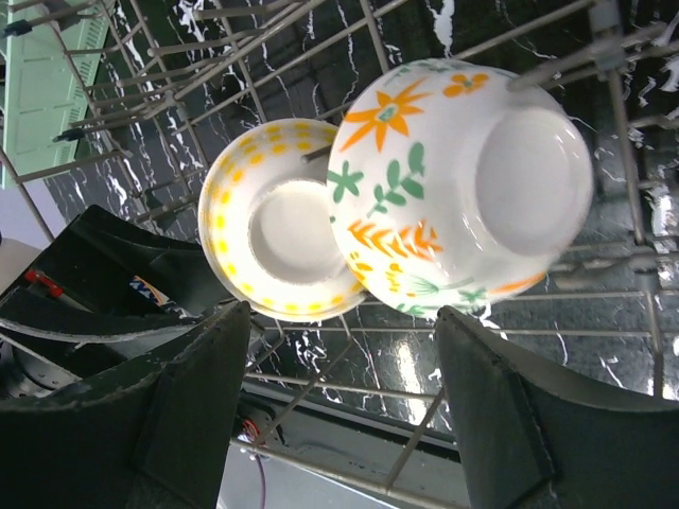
Query: Which is further off, the spot at x=80, y=144 or the spot at x=654, y=98?
Result: the spot at x=80, y=144
Query: the spot at x=630, y=321 or the spot at x=422, y=364 nearer to camera
Result: the spot at x=630, y=321
Query: Can you estimate how far the spot at x=347, y=273 is from the spot at x=630, y=321? Roughly is fine.
Result: 19 centimetres
Query: What's the range from the camera to the spot at x=209, y=435? Roughly is fine.
Result: 11 centimetres
Query: Depth to the spot at x=538, y=160, please. Roughly is fine.
Result: 15 centimetres
